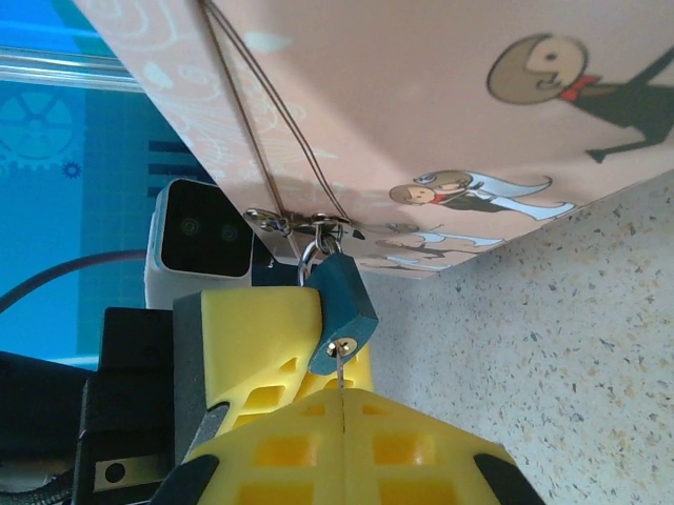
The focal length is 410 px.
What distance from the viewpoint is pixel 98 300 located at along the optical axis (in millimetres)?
701

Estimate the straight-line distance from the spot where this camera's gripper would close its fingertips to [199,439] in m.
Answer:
0.048

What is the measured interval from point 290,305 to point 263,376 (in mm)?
20

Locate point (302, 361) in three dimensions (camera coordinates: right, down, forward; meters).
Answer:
(-0.010, 0.028, 0.112)

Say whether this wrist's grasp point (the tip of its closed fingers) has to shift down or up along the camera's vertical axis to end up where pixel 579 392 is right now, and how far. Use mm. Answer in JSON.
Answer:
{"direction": "down", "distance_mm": 21}

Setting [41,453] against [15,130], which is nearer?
[41,453]

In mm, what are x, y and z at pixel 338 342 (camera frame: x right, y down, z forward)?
(0, 23, 111)

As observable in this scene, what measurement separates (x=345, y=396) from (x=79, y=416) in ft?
0.569

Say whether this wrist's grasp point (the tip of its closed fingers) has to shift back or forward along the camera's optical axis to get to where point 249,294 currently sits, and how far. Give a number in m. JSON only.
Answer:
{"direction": "forward", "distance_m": 0.023}

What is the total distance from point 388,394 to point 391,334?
0.059 m

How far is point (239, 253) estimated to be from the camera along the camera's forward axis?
0.194 m

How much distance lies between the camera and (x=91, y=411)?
0.452ft

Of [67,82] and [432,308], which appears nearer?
[432,308]

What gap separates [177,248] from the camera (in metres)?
0.181

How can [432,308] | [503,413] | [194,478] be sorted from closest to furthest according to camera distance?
1. [194,478]
2. [503,413]
3. [432,308]

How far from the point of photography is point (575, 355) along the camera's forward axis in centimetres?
16.8

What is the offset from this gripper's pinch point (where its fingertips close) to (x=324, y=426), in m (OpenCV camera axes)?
(-0.004, -0.004, -0.020)

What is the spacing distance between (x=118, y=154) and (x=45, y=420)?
2.148ft

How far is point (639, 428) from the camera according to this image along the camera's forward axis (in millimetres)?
140

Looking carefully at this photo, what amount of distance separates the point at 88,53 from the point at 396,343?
2.352 feet

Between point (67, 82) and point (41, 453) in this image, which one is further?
point (67, 82)

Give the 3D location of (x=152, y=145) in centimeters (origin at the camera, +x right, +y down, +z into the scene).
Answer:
(-33.9, -20.2, 74.5)

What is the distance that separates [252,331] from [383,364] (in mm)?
302

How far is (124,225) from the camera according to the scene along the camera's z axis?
28.45 inches

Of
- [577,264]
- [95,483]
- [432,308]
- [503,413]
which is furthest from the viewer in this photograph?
[432,308]

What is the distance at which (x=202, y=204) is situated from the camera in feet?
0.618

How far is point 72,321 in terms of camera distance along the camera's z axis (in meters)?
0.688
